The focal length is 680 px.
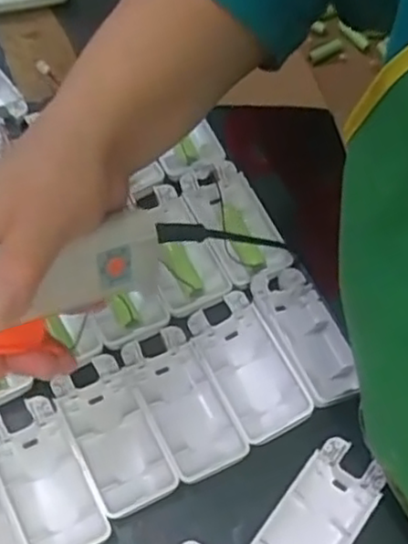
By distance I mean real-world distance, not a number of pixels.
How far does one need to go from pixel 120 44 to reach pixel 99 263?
10.7 centimetres

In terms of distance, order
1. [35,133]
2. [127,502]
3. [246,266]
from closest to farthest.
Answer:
[35,133]
[127,502]
[246,266]

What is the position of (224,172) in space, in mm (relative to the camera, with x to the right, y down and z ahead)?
(15, -68, 489)

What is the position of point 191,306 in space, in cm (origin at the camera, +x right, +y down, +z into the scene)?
(-0.8, 2.3, 43.7)

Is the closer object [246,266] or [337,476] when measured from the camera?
[337,476]

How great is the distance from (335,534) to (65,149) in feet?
0.821

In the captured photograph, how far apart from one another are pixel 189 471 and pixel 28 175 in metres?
0.181

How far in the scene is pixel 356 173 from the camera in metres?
0.318

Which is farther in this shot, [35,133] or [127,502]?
[127,502]

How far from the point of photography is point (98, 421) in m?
0.407

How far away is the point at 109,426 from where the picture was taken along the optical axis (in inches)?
15.88

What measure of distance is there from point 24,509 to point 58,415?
0.189ft

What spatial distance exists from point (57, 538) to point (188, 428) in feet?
0.321

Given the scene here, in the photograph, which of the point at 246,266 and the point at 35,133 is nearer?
the point at 35,133

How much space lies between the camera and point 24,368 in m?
0.343

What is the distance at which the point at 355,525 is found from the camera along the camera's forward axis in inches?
14.40

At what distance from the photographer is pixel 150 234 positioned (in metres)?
0.360

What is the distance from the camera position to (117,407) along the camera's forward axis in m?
0.411

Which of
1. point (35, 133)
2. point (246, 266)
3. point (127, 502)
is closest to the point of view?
point (35, 133)

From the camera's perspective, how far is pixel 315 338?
432 mm

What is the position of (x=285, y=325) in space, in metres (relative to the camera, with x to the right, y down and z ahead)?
(0.053, 0.035, 0.438)

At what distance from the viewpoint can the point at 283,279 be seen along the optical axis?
44.7cm

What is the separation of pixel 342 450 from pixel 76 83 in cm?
24.1
